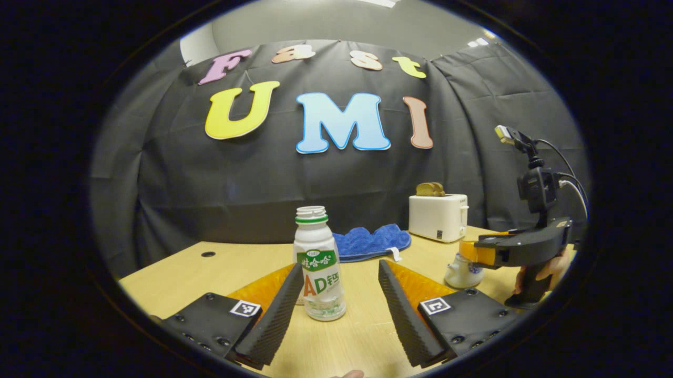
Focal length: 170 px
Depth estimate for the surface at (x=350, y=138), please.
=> About 64.3 cm
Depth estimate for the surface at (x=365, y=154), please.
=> About 65.7 cm
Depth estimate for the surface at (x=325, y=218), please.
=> About 19.8 cm
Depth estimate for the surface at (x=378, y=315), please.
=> About 20.0 cm
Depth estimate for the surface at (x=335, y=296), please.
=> About 19.6 cm
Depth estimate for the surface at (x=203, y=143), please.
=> About 53.4 cm
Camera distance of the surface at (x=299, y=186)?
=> About 61.7 cm
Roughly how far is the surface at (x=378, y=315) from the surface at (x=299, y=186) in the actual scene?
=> About 53.2 cm
